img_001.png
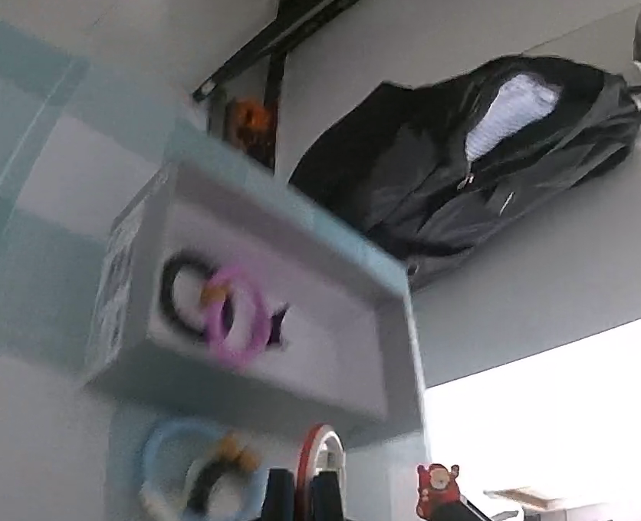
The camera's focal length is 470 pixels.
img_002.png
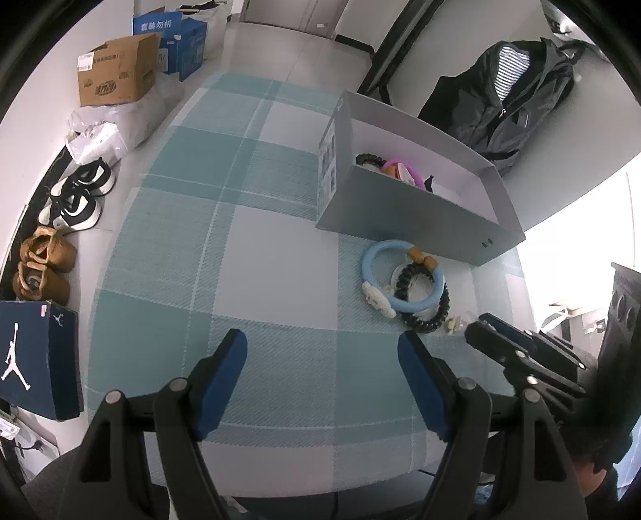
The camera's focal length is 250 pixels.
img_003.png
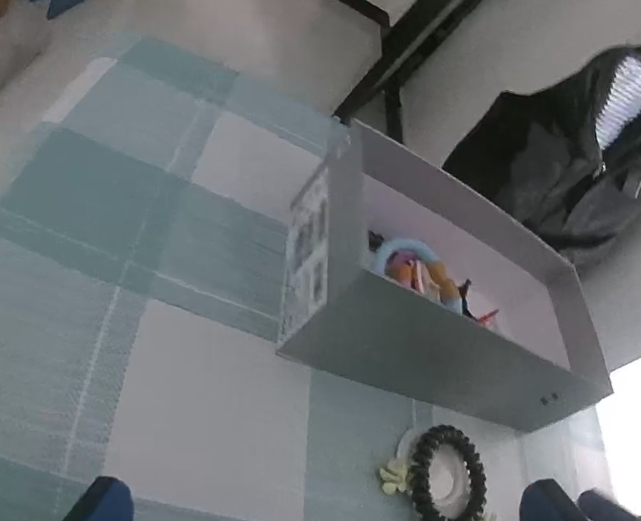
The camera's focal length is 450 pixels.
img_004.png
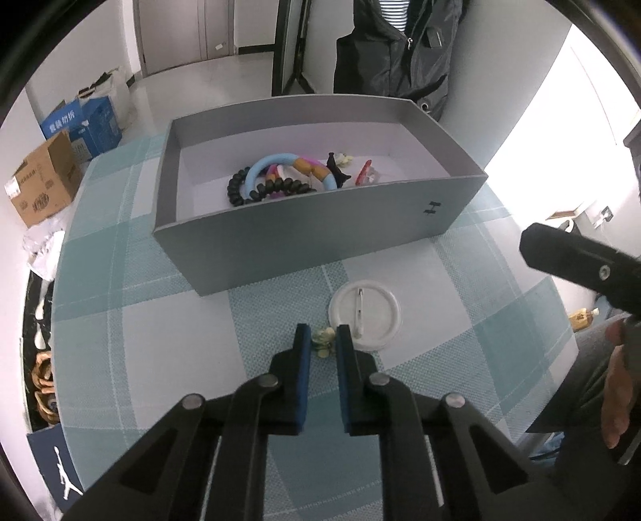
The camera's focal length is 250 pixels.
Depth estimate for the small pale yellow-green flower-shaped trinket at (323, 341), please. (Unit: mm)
122mm
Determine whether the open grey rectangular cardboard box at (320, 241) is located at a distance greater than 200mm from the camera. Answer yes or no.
No
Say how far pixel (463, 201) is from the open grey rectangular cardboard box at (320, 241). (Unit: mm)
99mm
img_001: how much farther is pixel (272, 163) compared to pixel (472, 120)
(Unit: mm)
717mm
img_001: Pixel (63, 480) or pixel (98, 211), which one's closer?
Pixel (63, 480)
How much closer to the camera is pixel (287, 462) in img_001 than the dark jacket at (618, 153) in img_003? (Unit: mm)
172mm
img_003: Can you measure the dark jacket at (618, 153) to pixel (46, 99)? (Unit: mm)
930mm
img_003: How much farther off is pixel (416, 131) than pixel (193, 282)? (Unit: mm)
1054mm
